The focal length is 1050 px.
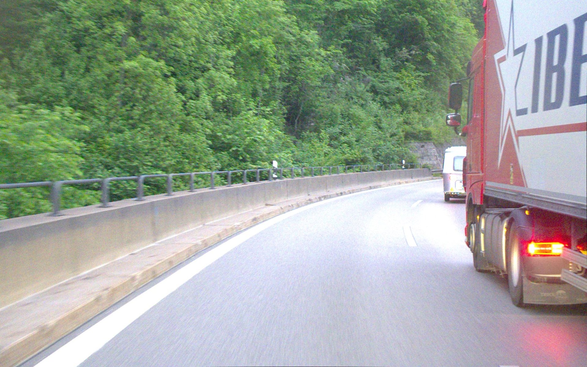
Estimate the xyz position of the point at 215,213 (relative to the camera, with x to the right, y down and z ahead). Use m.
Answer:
(-1.65, 0.71, 22.69)

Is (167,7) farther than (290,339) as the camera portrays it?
Yes

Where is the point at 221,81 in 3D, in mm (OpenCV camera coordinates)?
(-3990, -5553, 59483)

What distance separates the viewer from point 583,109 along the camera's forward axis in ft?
28.6

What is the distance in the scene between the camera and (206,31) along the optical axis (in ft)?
185

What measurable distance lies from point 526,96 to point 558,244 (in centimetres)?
188

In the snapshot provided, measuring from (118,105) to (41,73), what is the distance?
4816 millimetres

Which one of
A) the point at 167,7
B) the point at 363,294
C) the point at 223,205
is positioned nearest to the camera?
the point at 363,294

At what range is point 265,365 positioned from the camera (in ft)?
26.0

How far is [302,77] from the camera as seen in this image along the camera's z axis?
79.2 metres

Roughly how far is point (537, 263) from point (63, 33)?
46.7m

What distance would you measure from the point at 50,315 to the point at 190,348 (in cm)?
143

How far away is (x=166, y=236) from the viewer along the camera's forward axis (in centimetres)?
1747

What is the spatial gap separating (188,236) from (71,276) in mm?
7113

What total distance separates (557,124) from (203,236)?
10.0 meters

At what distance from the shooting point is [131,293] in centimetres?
1154

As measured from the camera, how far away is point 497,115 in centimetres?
1320

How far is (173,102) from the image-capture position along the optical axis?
52.5 meters

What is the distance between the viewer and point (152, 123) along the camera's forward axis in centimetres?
5228

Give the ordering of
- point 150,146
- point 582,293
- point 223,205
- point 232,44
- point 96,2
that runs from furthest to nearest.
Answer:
point 232,44
point 96,2
point 150,146
point 223,205
point 582,293

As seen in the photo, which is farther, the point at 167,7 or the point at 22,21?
the point at 167,7

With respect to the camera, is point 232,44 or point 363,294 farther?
point 232,44

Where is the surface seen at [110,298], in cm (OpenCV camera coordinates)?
(-183, 119, 1058)
